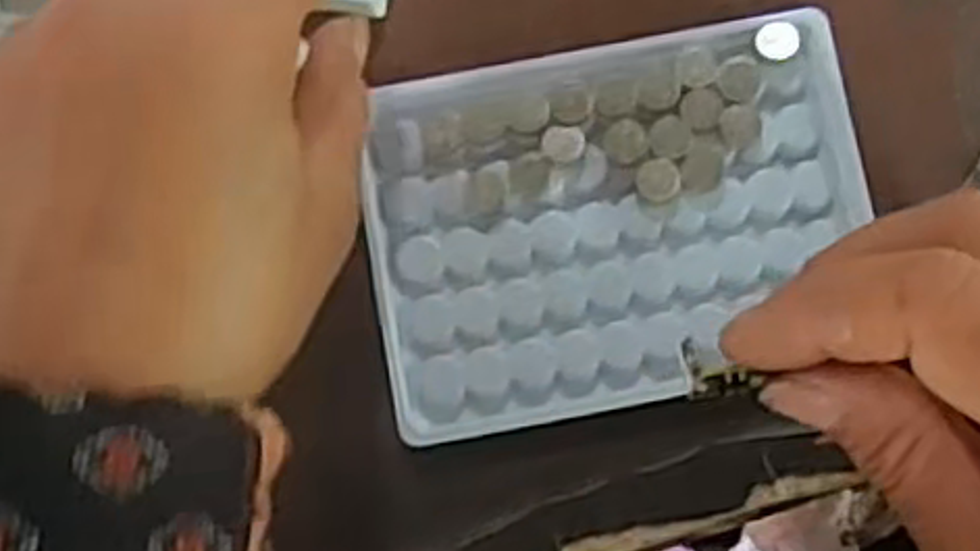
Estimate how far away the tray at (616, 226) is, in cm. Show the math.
Edges: (369, 273), (866, 180)
Physical size ~ 13.3 cm
Size in pixels = sqrt((866 - 369)**2 + (273 - 180)**2) = 506 px
Focal length ~ 1330 px
Distance = focal length * physical size / size in pixels = 1330 * 13.3 / 506 = 35.0 cm
